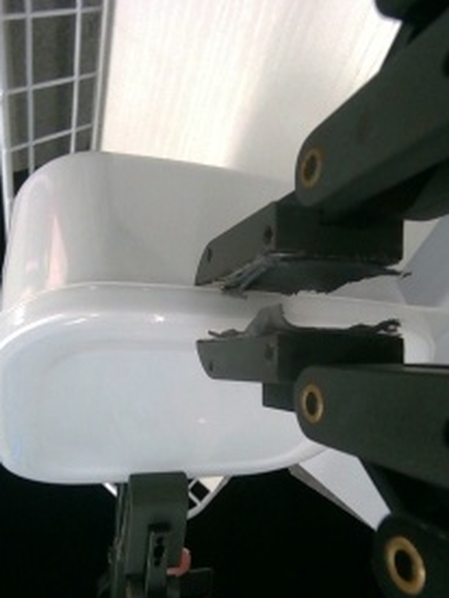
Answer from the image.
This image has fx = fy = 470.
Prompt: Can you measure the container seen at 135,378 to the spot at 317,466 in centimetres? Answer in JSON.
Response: {"result_cm": 47.1}

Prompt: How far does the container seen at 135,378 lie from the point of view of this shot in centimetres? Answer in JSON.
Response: {"result_cm": 14.9}

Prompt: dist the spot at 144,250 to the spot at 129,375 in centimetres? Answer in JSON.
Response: {"result_cm": 3.9}

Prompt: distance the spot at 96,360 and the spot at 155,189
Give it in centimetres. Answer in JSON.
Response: {"result_cm": 7.1}

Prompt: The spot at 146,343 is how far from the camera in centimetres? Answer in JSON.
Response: {"result_cm": 12.8}

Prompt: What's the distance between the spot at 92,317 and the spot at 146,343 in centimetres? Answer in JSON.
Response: {"result_cm": 2.1}

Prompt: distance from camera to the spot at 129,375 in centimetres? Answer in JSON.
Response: {"result_cm": 14.7}

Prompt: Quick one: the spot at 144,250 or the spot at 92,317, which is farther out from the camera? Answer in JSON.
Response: {"result": "spot at 144,250"}

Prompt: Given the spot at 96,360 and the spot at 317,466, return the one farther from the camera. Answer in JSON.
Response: {"result": "spot at 317,466"}

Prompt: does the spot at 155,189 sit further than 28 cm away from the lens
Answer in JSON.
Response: {"result": false}

